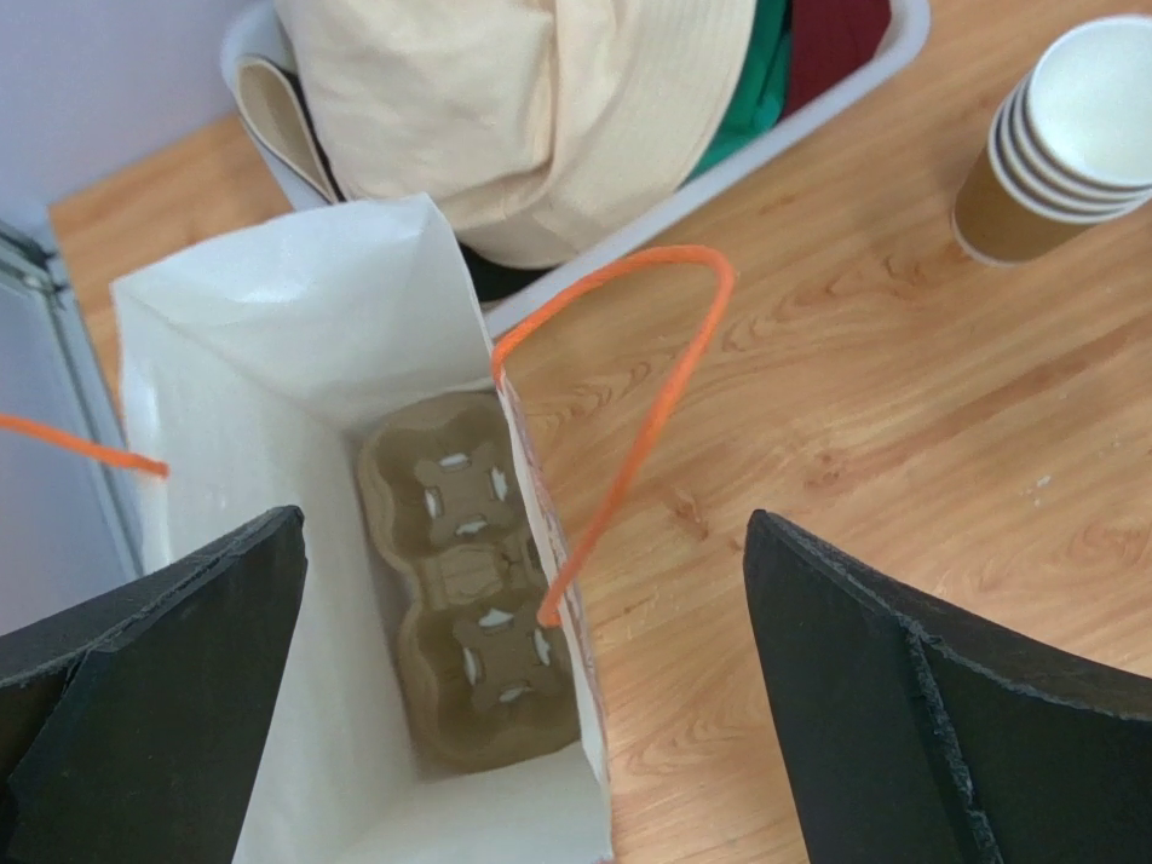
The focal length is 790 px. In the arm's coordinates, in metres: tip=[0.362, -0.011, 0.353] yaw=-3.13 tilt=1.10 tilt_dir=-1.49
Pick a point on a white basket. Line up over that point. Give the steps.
White basket: at (254, 36)
Where the gripper would land: (608, 590)
Gap right in the image ≈ -0.194 m
Gap up in the image ≈ 0.311 m
Image right, in the arm's axes = (cos(yaw), sin(yaw)) = (cos(-3.13), sin(-3.13)) = (-1.000, -0.012)
Image up, in the arm's axes = (-sin(yaw), cos(yaw)) = (0.012, -1.000)
Move = gap right · image right + gap up · image up = -0.194 · (-1.000, -0.012) + 0.311 · (0.012, -1.000) = (0.198, -0.309) m
New position = tip + move = (0.362, -0.011) + (0.198, -0.309) = (0.560, -0.320) m
Distance to move = √(0.198² + (-0.309)²) = 0.367 m
Lined up already (within 0.02 m)? 0.367 ≥ 0.02, so no
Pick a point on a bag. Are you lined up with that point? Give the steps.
Bag: at (303, 323)
Where the gripper would land: (608, 590)
Gap right in the image ≈ -0.112 m
Gap up in the image ≈ 0.099 m
Image right, in the arm's axes = (cos(yaw), sin(yaw)) = (cos(-3.13), sin(-3.13)) = (-1.000, -0.012)
Image up, in the arm's axes = (-sin(yaw), cos(yaw)) = (0.012, -1.000)
Move = gap right · image right + gap up · image up = -0.112 · (-1.000, -0.012) + 0.099 · (0.012, -1.000) = (0.113, -0.098) m
New position = tip + move = (0.362, -0.011) + (0.113, -0.098) = (0.475, -0.109) m
Distance to move = √(0.113² + (-0.098)²) = 0.150 m
Lined up (within 0.02 m)? 0.150 ≥ 0.02, so no
